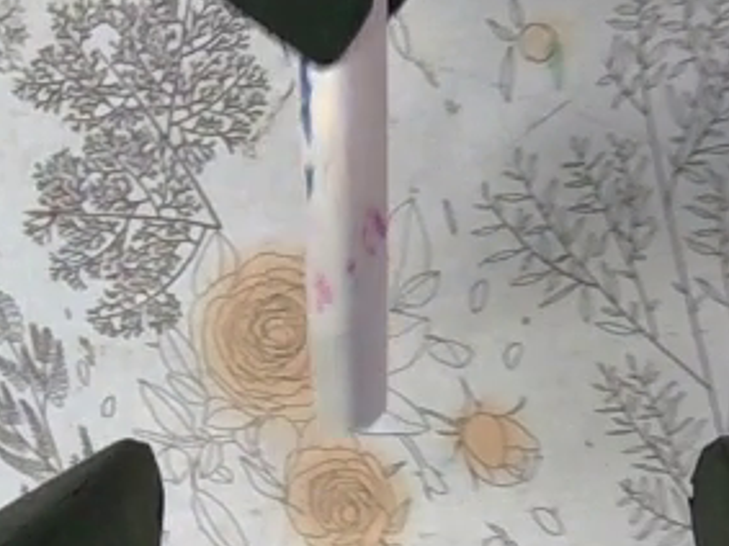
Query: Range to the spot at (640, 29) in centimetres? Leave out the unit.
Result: 24.0
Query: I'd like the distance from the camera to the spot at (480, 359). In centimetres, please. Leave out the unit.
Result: 25.4
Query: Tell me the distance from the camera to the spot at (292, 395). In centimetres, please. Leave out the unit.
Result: 26.3
